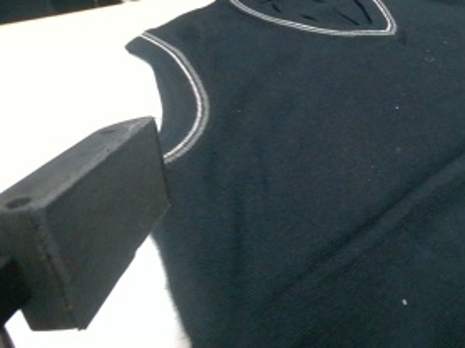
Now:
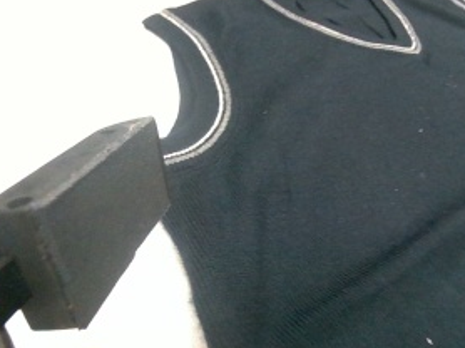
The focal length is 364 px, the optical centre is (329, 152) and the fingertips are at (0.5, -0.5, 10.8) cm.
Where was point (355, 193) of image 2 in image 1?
[331, 175]
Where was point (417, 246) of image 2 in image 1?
[389, 215]
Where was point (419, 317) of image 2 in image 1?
[393, 280]
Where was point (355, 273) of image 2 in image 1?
[330, 248]
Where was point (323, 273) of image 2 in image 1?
[300, 252]
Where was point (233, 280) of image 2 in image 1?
[207, 265]
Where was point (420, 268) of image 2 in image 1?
[394, 235]
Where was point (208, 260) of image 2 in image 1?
[181, 249]
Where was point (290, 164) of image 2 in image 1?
[265, 156]
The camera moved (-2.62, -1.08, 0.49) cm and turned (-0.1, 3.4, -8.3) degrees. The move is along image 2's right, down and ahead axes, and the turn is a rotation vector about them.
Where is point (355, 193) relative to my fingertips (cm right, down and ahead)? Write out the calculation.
Same point in image 1: (331, 175)
Lens distortion: small
With the camera's turn undone = (331, 175) rotated by (0.1, -3.4, 8.3) degrees = (306, 173)
Disparity in x = 306 − 355 = -49 px
Pixels from centre = 306 − 329 = -23 px
Depth = (focal length × move right − pixels from centre × move ahead) / disparity = (364 × (-2.62) − (-23) × 0.49) / (-49) = (-953.68 − (-11.27)) / (-49) = -942.41 / (-49) = 19.2 cm
Right of the camera = (x − centre x) × depth / focal length = (355 − 329) × 19.2 / 364 = 1.4 cm
Down from the camera = (y − centre y) × depth / focal length = (193 − 152) × 19.2 / 364 = 2.2 cm
Offset = (right, down, depth) − fingertips = (1.4, 2.2, 19.2) − (0.5, -0.5, 10.8) = (0.9, 2.7, 8.4) cm
Between the fingers? no
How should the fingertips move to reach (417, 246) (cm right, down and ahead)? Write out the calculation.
Same point in image 1: (389, 215)
Lens distortion: small
With the camera's turn undone = (389, 215) rotated by (0.1, -3.4, 8.3) degrees = (357, 220)
Disparity in x = 357 − 417 = -60 px
Pixels from centre = 357 − 329 = 28 px
Depth = (focal length × move right − pixels from centre × move ahead) / disparity = (364 × (-2.62) − 28 × 0.49) / (-60) = (-953.68 − 13.72) / (-60) = -967.4 / (-60) = 16.1 cm
Right of the camera = (x − centre x) × depth / focal length = (417 − 329) × 16.1 / 364 = 3.9 cm
Down from the camera = (y − centre y) × depth / focal length = (246 − 152) × 16.1 / 364 = 4.2 cm
Offset = (right, down, depth) − fingertips = (3.9, 4.2, 16.1) − (0.5, -0.5, 10.8) = (3.4, 4.7, 5.3) cm
Between the fingers? no
